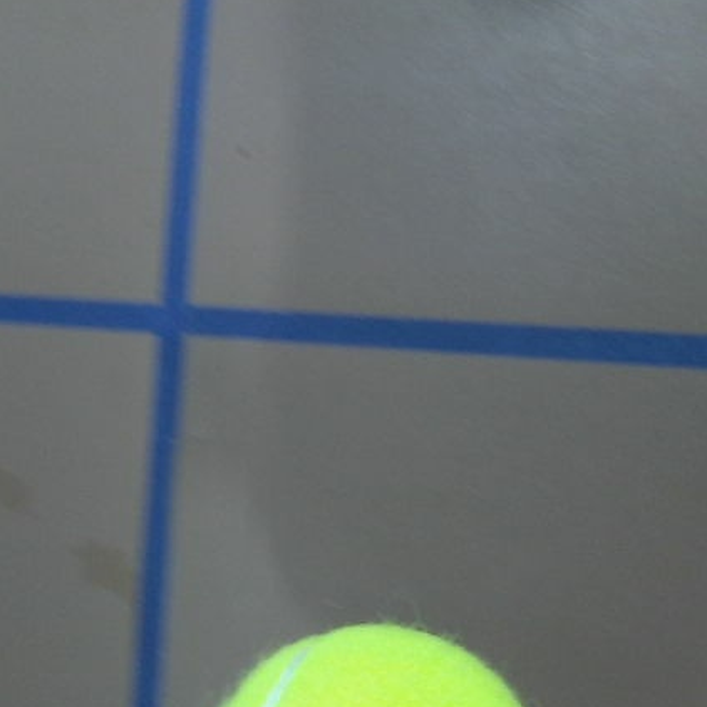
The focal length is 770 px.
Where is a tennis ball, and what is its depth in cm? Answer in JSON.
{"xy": [357, 687], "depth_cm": 13.1}
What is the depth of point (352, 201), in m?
0.25
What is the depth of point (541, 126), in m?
0.24
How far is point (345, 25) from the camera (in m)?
0.26
